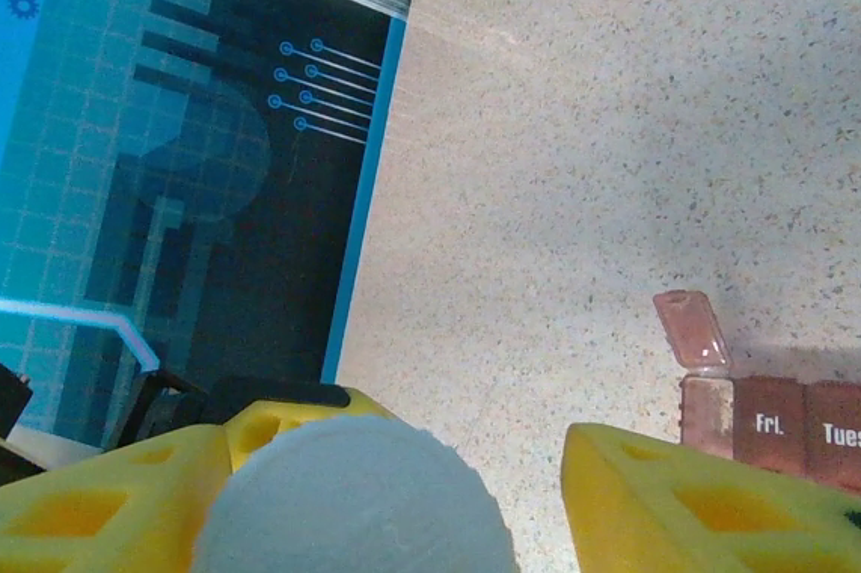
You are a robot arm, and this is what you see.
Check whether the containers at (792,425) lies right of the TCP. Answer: yes
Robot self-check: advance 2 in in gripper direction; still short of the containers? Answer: yes
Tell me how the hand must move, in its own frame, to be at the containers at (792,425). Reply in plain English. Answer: Go 6.2 in right, 3.8 in down and 4.2 in forward.
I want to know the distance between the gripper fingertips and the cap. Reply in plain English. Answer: The fingertips are 0.7 in from the cap.
